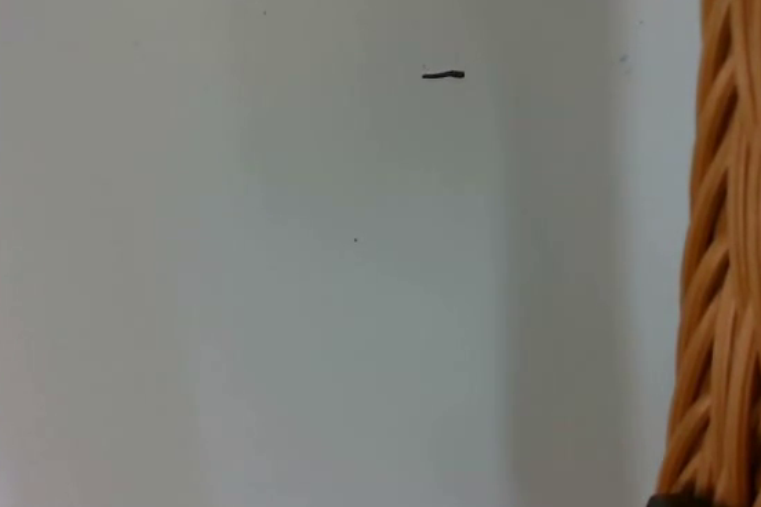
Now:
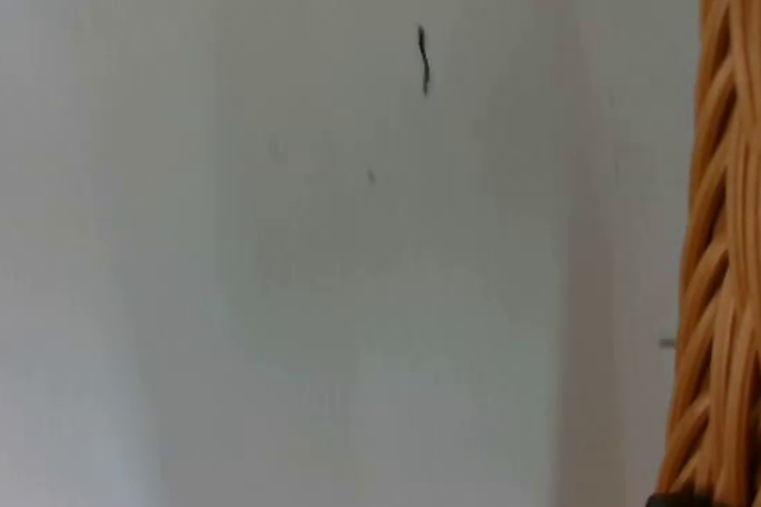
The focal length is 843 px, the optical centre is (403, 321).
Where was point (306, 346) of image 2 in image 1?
[82, 55]
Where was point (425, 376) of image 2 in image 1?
[201, 95]
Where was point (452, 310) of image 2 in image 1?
[221, 34]
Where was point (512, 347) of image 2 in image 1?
[283, 75]
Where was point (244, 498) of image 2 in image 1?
[35, 194]
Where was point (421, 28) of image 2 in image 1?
out of view
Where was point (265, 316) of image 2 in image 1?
[39, 22]
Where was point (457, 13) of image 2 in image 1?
out of view
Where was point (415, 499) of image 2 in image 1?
[203, 212]
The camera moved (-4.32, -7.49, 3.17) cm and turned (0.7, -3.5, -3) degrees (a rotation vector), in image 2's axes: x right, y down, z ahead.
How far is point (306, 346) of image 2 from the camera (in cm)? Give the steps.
Same point in image 1: (82, 55)
Lens distortion: small
Corrected for the turn = (82, 55) rotated by (-0.7, 3.5, 3) degrees = (154, 57)
Disparity in y = 57 - 346 = -289 px
Pixels from centre = 57 - 321 = -264 px
Depth = (focal length * move down - pixels from centre * move ahead) / disparity = (843 * (-7.49) - (-264) * 3.17) / (-289) = (-6314.07 - (-836.88)) / (-289) = -5477.19 / (-289) = 19.0 cm
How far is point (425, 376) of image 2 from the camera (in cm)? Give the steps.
Same point in image 1: (201, 95)
Lens distortion: small
Corrected for the turn = (201, 95) rotated by (-0.7, 3.5, 3) degrees = (267, 100)
Disparity in y = 100 - 376 = -276 px
Pixels from centre = 100 - 321 = -221 px
Depth = (focal length * move down - pixels from centre * move ahead) / disparity = (843 * (-7.49) - (-221) * 3.17) / (-276) = (-6314.07 - (-700.57)) / (-276) = -5613.5 / (-276) = 20.3 cm
